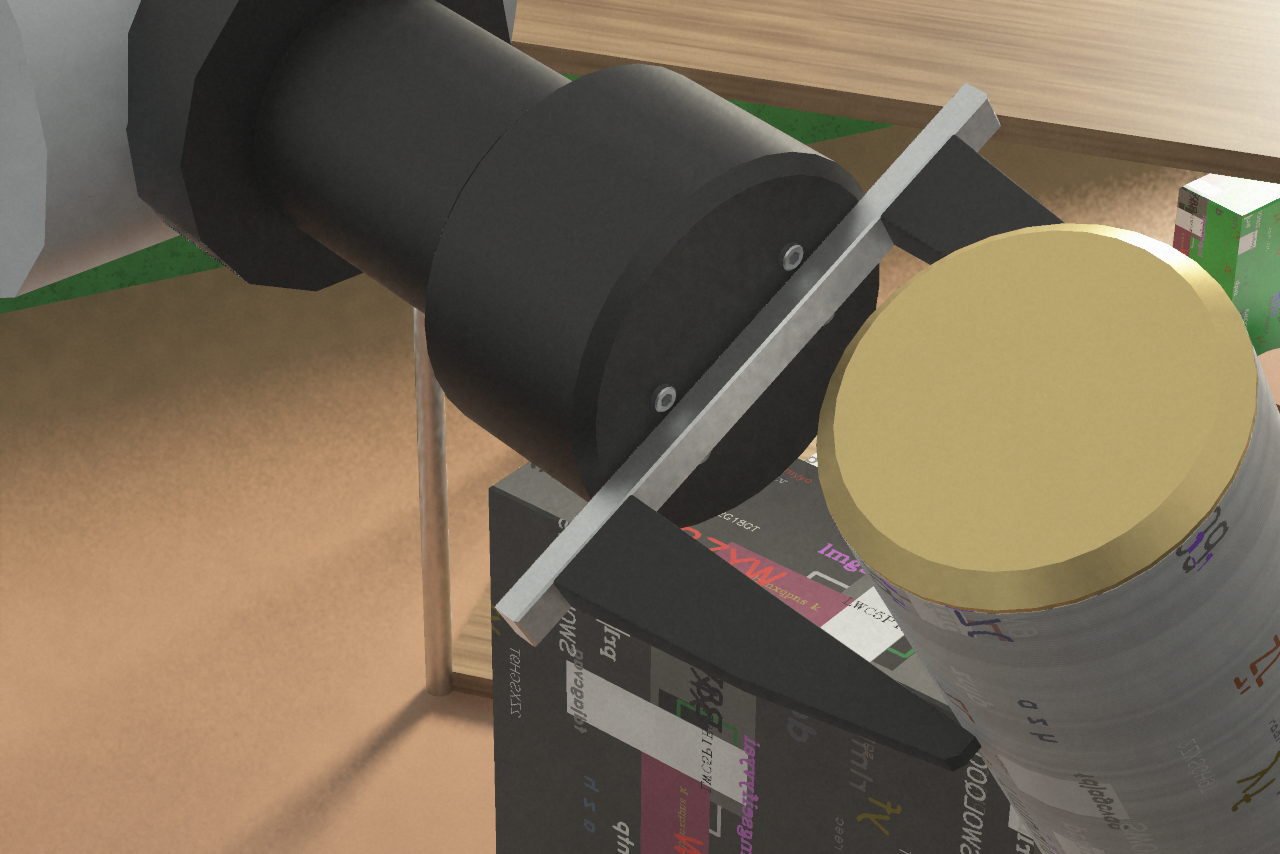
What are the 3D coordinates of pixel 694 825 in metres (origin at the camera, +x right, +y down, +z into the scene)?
(0.014, 0.100, 0.804)

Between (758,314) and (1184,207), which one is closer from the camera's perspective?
(758,314)

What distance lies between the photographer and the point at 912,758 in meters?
0.741

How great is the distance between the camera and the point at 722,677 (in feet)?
1.751

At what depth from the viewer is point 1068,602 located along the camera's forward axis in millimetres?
450

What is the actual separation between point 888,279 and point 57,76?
0.693m

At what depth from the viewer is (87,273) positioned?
125.0cm

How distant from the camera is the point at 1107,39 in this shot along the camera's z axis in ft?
3.002

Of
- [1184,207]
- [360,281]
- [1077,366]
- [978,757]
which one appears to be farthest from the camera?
[360,281]

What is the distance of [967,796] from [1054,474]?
0.289 metres

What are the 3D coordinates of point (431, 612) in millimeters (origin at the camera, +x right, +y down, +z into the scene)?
(-67, 59, 1028)

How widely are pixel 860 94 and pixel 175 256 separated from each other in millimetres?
449

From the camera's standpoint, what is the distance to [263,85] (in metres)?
0.616

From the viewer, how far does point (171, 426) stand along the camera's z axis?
1178 mm

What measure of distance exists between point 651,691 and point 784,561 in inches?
1.96

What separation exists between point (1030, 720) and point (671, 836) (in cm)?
33.8

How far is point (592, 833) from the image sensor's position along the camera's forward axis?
0.833 m

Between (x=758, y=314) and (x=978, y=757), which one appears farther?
(x=978, y=757)

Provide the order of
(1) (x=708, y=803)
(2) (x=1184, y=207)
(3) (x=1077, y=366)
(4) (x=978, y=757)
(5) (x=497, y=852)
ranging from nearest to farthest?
1. (3) (x=1077, y=366)
2. (4) (x=978, y=757)
3. (1) (x=708, y=803)
4. (5) (x=497, y=852)
5. (2) (x=1184, y=207)

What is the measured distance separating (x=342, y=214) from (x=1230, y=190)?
0.607m

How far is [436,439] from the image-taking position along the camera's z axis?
0.991 metres

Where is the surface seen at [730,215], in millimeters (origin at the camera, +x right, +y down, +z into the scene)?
(15, -36, 547)

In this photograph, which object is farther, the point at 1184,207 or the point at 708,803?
the point at 1184,207
